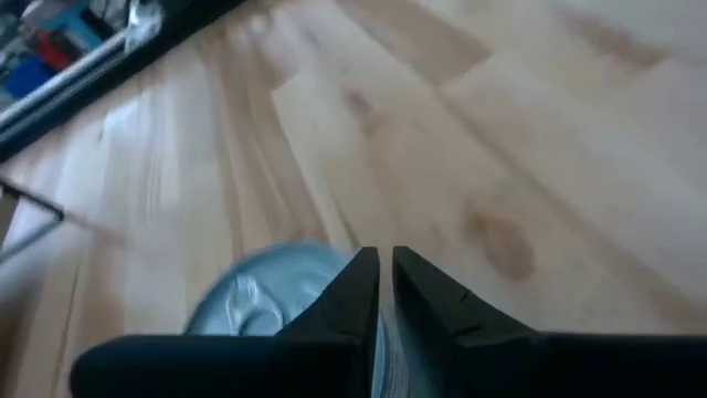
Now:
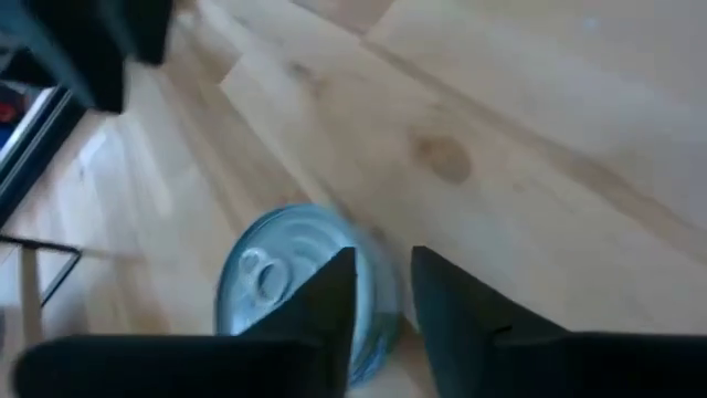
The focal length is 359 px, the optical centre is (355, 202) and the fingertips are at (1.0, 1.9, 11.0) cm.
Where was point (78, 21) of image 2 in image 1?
out of view
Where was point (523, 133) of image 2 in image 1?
[606, 243]
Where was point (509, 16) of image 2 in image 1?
[614, 110]
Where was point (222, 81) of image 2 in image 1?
[275, 90]
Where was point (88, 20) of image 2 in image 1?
out of view
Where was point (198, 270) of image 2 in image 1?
[180, 274]
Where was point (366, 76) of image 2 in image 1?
[429, 129]
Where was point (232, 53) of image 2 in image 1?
[293, 66]
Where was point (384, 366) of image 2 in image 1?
out of view
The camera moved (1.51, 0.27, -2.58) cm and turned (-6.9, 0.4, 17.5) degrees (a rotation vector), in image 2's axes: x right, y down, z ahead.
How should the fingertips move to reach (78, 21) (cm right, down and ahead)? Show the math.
Match in image 1: out of view, so can't triangulate
Depth by eye ≈ 14.3 cm
Right of the camera ≈ -11.2 cm
Down from the camera ≈ -7.3 cm
Offset = (right, down, depth) − fingertips = (-11.2, -7.3, 14.3) − (1.0, 1.9, 11.0) = (-12.2, -9.2, 3.3) cm
If I closed now, would that point be between the fingertips? no
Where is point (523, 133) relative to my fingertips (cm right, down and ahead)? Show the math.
Match in image 1: (606, 243)
Lens distortion: small
Without the rotation = (606, 243) rotated by (6.9, -0.4, -17.5) degrees = (598, 123)
Disparity in x = 598 − 523 = 75 px
Pixels from centre = 598 − 355 = 243 px
Depth = (focal length × move right − pixels from centre × move ahead) / disparity = (359 × 1.51 − 243 × (-2.58)) / 75 = (542.09 − (-626.94)) / 75 = 1169.03 / 75 = 15.6 cm
Right of the camera = (x − centre x) × depth / focal length = (523 − 355) × 15.6 / 359 = 7.3 cm
Down from the camera = (y − centre y) × depth / focal length = (133 − 202) × 15.6 / 359 = -3.0 cm
Offset = (right, down, depth) − fingertips = (7.3, -3.0, 15.6) − (1.0, 1.9, 11.0) = (6.3, -4.9, 4.6) cm
If I closed now, would that point be between the fingertips? no
